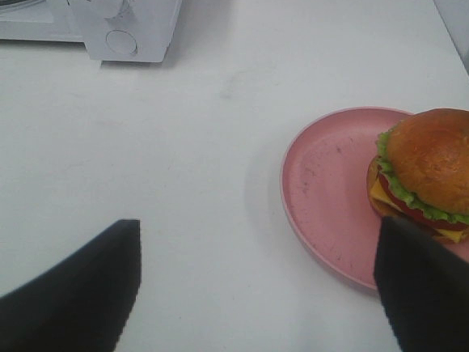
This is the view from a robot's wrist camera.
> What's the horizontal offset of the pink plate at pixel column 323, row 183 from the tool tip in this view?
right: 7.1 cm
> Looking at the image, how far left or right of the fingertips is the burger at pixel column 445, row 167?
right: 14.4 cm
